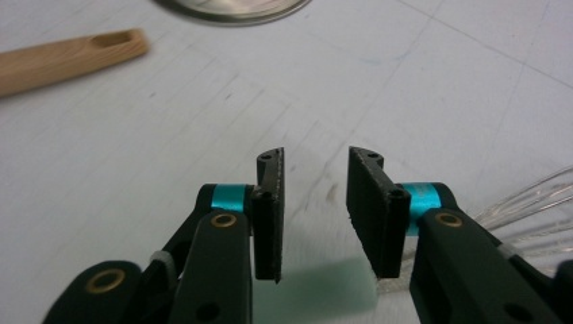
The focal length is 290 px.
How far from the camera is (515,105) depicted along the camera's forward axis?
0.178 metres

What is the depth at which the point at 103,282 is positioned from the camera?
52 millimetres

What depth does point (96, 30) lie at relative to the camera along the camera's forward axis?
0.189 metres

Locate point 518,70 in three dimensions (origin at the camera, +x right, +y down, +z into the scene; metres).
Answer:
(0.152, -0.060, 0.190)

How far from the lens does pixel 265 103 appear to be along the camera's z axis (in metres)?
0.172

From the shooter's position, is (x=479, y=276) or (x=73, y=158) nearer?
(x=479, y=276)

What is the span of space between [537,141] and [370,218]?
0.152m

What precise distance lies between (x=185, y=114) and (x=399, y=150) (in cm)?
12.1

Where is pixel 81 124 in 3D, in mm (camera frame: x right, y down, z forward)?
(-112, -21, 160)

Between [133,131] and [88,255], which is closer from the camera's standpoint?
[88,255]

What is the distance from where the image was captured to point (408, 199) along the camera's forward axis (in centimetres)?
7.1

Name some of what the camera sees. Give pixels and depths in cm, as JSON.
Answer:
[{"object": "spatula", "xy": [68, 62], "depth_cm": 16.0}]

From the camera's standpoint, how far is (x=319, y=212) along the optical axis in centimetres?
14.6

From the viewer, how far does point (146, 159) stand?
0.154 m

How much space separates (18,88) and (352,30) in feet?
0.659

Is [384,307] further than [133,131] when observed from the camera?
No

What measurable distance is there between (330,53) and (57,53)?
0.157 m

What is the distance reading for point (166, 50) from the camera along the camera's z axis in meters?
0.185
